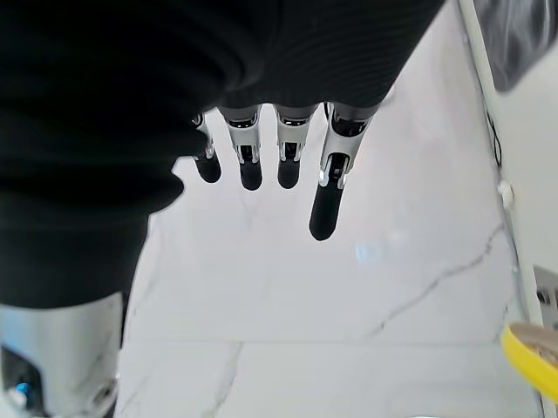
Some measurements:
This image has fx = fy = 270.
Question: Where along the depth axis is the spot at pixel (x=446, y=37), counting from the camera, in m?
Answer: It's about 0.556 m away.

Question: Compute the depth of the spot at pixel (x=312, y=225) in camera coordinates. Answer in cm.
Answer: Roughly 16.8 cm from the viewpoint.

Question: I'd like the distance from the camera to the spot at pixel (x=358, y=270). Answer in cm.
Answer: 67.0 cm or so.

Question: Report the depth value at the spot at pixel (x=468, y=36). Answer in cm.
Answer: Estimated at 53.9 cm.

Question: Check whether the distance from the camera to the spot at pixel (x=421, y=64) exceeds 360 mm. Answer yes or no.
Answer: yes

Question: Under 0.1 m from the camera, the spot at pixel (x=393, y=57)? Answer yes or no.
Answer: yes

